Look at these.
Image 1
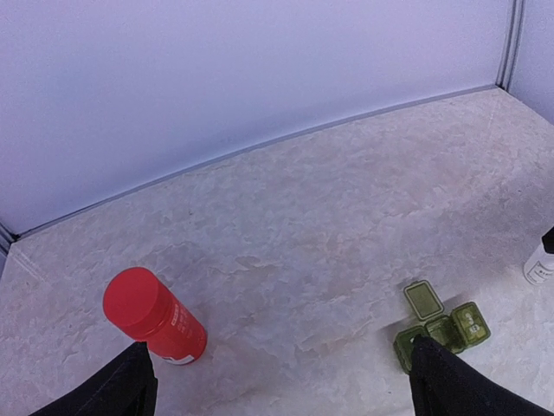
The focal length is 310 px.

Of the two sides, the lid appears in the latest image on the right.
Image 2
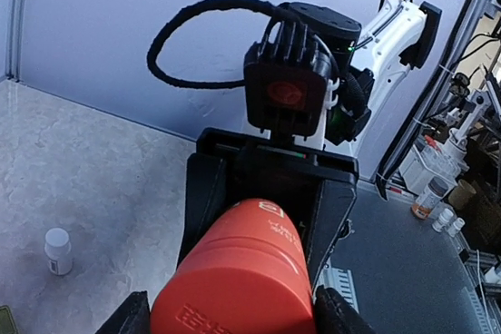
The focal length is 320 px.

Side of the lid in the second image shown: left.
